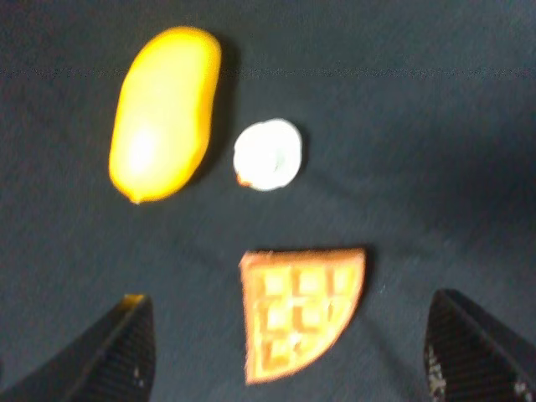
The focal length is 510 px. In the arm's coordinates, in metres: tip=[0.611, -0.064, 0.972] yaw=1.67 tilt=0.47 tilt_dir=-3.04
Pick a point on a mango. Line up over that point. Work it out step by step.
Mango: pixel (165, 113)
Spot straight below the gripper: (277, 270)
Error right in the image ≈ -0.069 m
Error up in the image ≈ 0.099 m
Image right, in the arm's axes = (cos(yaw), sin(yaw)) = (cos(1.67), sin(1.67)) = (-0.099, 0.995)
Image up, in the arm's axes = (-sin(yaw), cos(yaw)) = (-0.995, -0.099)
Move = error right × image right + error up × image up = -0.069 × (-0.099, 0.995) + 0.099 × (-0.995, -0.099) = (-0.092, -0.078) m
Target = tip + move = (0.611, -0.064) + (-0.092, -0.078) = (0.519, -0.142) m
Length of the move = √((-0.092)² + (-0.078)²) = 0.121 m
Already lined up (within 0.02 m)? 0.121 ≥ 0.02, so no
